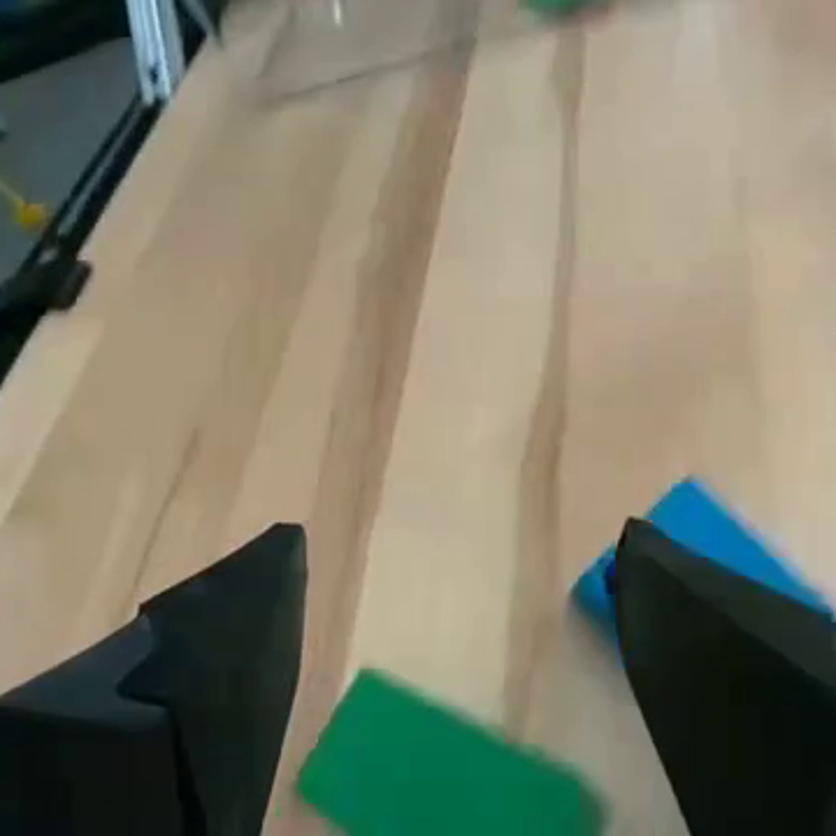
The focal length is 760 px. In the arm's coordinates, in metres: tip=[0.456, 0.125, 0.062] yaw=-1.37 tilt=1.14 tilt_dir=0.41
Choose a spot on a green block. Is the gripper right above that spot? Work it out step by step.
Green block: at (440, 755)
Going straight down, the gripper lands at: (571, 699)
Error right in the image ~ -0.023 m
Error up in the image ~ -0.013 m
Image right, in the arm's axes = (cos(yaw), sin(yaw)) = (cos(-1.37), sin(-1.37)) = (0.199, -0.980)
Image up, in the arm's axes = (-sin(yaw), cos(yaw)) = (0.980, 0.199)
Move = error right * image right + error up * image up = -0.023 * (0.199, -0.980) + (-0.013) * (0.980, 0.199) = (-0.017, 0.020) m
Goal = tip + move = (0.456, 0.125) + (-0.017, 0.020) = (0.439, 0.145) m
Length of the move = sqrt((-0.017)**2 + 0.020**2) = 0.026 m
Lined up (within 0.02 m)? 0.026 >= 0.02, so no
